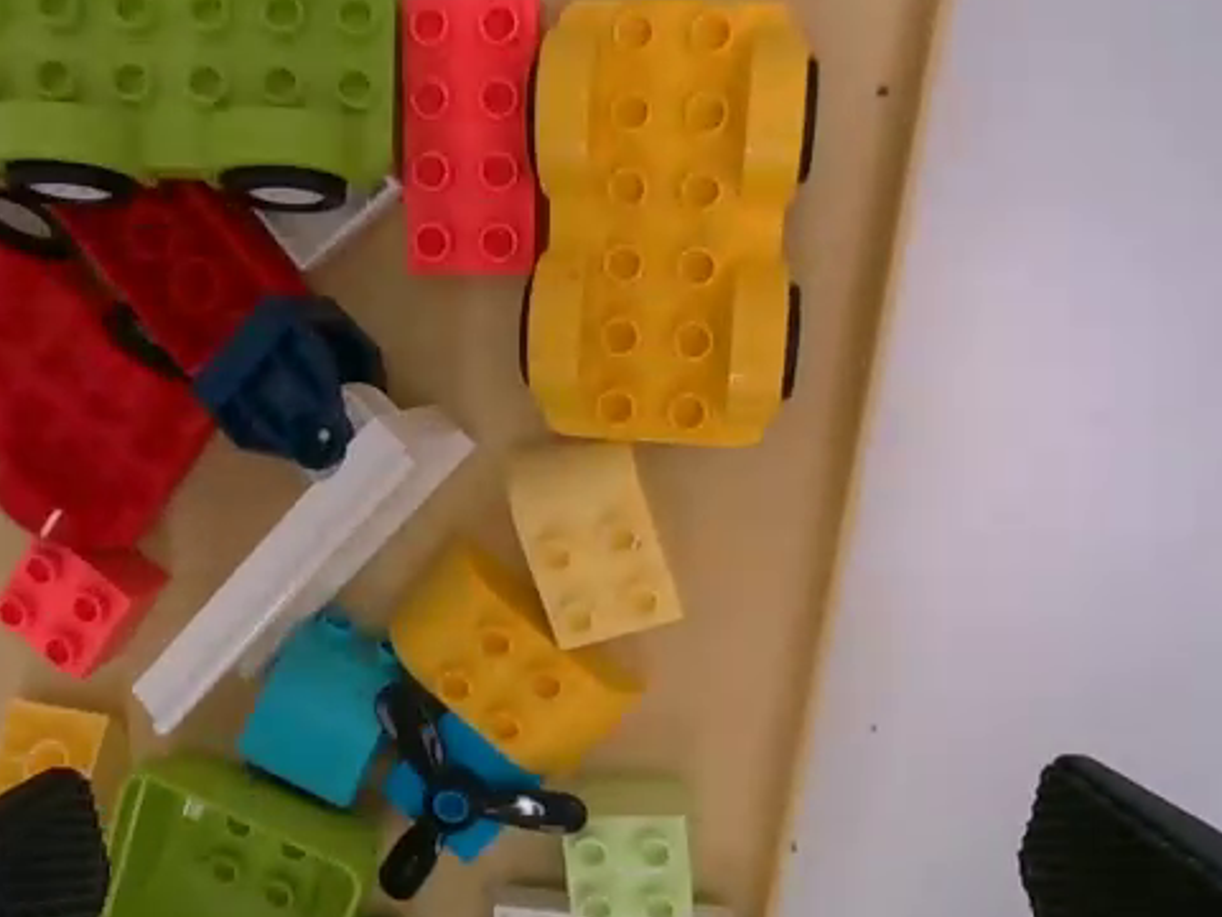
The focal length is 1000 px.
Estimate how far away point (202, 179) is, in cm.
23.2
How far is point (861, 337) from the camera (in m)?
0.237
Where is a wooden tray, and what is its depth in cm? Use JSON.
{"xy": [770, 576], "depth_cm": 25.3}
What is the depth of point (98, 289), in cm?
25.9
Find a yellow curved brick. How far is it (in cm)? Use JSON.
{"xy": [505, 666], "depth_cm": 24.6}
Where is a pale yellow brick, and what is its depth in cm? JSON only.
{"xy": [591, 546], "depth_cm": 23.8}
